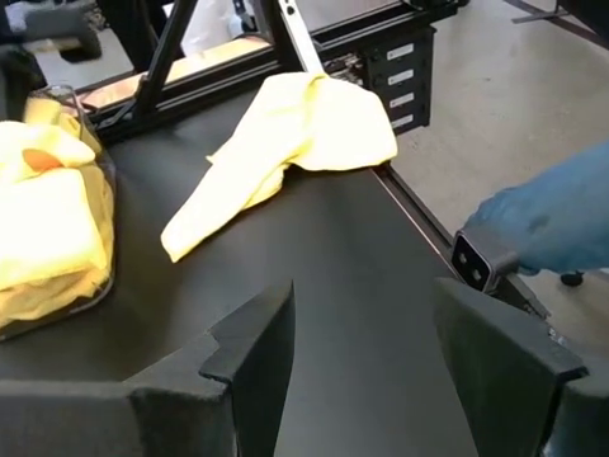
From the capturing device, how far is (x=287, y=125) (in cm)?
45.8

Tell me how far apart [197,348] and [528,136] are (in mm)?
1777

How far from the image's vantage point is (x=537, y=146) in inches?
59.48

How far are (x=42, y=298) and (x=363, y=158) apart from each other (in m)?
0.328

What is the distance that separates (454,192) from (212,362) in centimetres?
149.9

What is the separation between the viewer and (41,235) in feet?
1.031

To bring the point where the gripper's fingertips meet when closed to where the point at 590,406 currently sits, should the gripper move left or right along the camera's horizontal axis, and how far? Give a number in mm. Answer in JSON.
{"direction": "right", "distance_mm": 20}

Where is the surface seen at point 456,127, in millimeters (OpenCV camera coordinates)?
(631, -419, 1674)

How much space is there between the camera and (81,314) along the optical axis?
0.395 m

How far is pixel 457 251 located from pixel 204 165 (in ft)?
1.045

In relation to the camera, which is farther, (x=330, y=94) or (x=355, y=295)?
(x=330, y=94)

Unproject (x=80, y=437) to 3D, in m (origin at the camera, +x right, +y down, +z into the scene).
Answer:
(-0.020, 0.019, 0.037)

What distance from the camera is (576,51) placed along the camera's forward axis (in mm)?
1865

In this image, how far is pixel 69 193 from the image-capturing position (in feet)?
1.080

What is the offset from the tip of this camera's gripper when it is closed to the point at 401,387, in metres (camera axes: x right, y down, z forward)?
(0.053, 0.093, 0.179)

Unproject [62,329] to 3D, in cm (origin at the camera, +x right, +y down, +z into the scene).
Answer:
(-22.2, 9.3, 38.8)

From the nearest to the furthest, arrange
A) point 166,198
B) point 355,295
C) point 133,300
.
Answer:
point 355,295 → point 133,300 → point 166,198

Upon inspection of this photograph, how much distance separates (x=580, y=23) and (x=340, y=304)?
96.01 inches

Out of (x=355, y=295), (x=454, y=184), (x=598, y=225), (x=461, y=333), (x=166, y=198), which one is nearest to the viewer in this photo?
(x=461, y=333)

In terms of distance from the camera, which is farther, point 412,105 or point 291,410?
point 412,105

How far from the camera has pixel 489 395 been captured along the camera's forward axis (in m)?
0.076

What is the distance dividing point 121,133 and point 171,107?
7.8 cm

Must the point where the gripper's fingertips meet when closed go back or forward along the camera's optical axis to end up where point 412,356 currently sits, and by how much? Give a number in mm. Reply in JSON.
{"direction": "forward", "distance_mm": 192}

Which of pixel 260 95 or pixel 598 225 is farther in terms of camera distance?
pixel 598 225

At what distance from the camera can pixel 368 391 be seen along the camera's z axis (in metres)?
0.291

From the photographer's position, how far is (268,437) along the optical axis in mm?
82

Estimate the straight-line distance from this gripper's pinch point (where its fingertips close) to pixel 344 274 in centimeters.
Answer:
25.4
